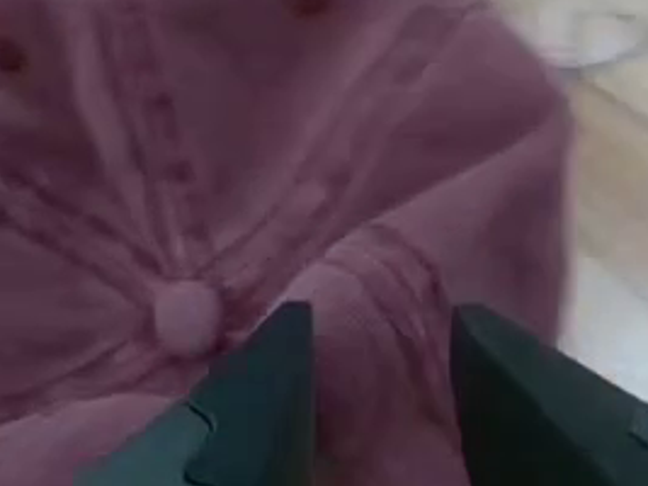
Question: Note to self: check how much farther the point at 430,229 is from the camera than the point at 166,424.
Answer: 6.8 centimetres.

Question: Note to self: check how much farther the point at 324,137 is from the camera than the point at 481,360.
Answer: 7.5 centimetres.

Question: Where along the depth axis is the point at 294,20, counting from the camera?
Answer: 16.8 centimetres.

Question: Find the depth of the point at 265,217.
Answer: 17.0 centimetres.

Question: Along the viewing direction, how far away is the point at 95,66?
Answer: 17.2 centimetres.

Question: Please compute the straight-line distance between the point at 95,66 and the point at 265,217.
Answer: 5.1 centimetres.

